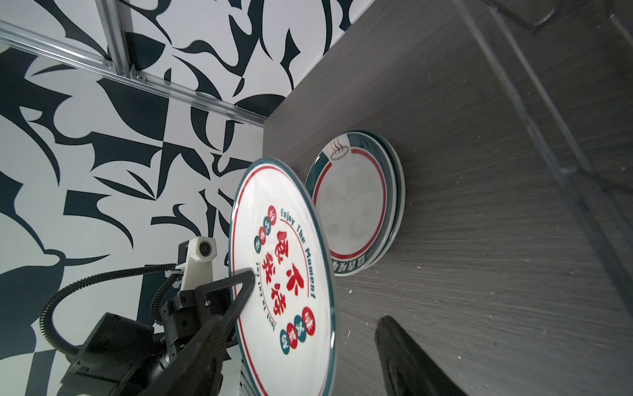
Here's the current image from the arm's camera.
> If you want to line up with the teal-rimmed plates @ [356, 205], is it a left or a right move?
Right.
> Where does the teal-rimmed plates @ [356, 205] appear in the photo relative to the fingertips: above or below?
Above.
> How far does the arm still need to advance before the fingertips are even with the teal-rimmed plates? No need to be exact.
238 millimetres.
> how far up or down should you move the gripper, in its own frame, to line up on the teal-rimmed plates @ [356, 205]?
72 millimetres down.
